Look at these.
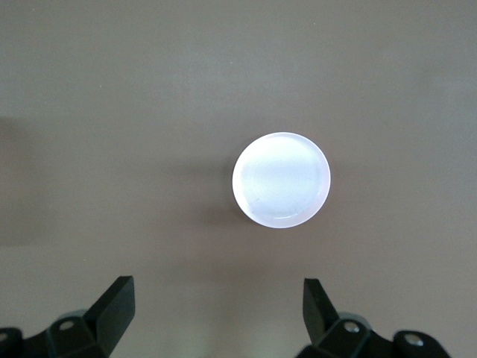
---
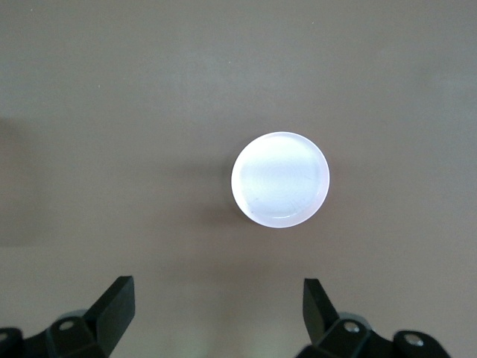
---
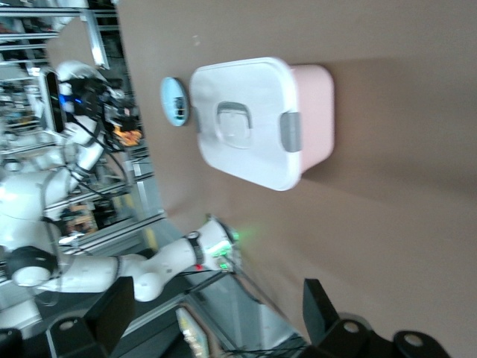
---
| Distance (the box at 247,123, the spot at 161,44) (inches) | 28.4 |
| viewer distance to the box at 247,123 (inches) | 22.0 |
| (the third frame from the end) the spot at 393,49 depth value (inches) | 20.2 |
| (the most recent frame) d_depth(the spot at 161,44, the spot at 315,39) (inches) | 20.4 |
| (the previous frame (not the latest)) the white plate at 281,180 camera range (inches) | 21.9 |
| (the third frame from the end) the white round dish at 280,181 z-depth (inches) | 22.0 |
